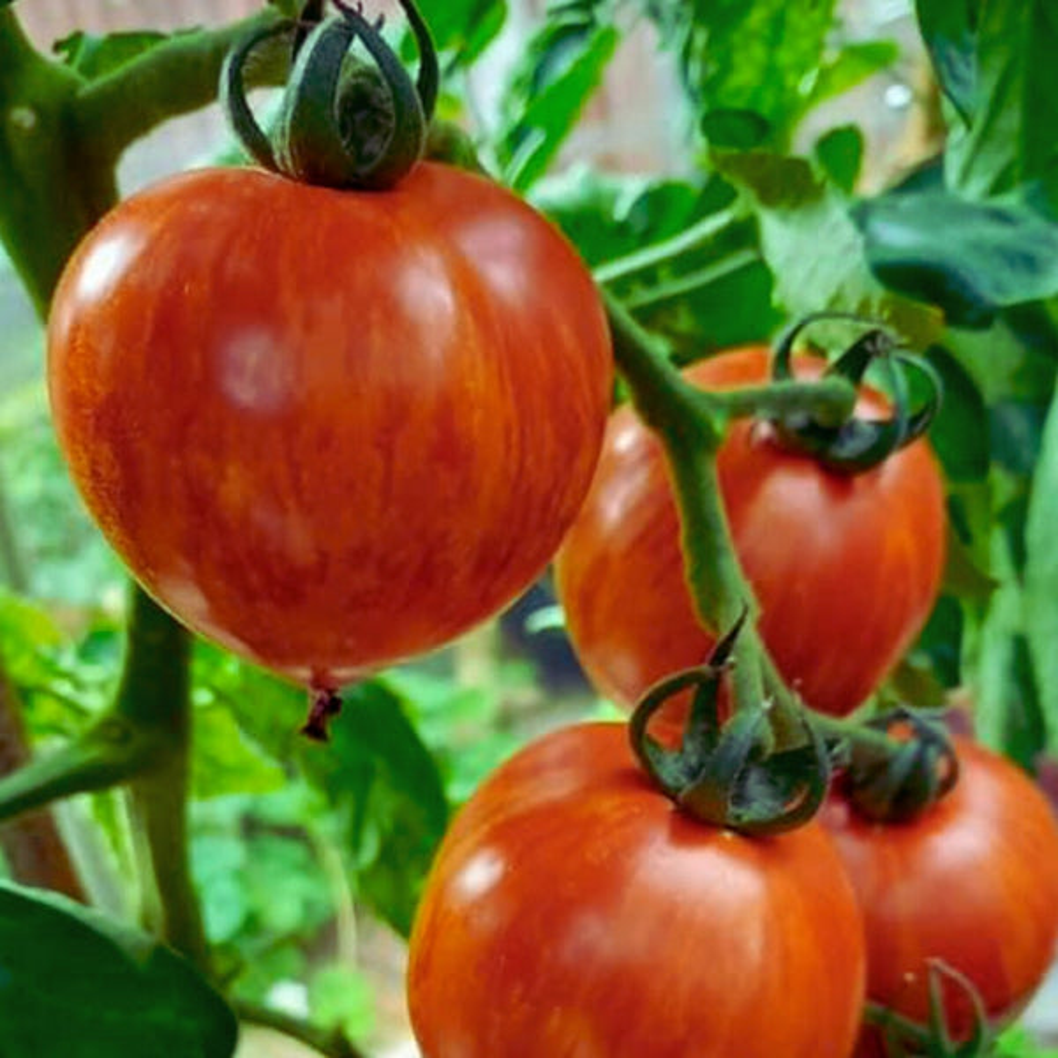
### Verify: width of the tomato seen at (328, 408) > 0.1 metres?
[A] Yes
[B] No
[B]

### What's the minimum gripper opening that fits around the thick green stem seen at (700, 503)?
0.005 metres

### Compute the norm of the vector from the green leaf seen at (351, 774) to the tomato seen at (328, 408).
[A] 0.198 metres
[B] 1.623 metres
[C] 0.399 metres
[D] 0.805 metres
[A]

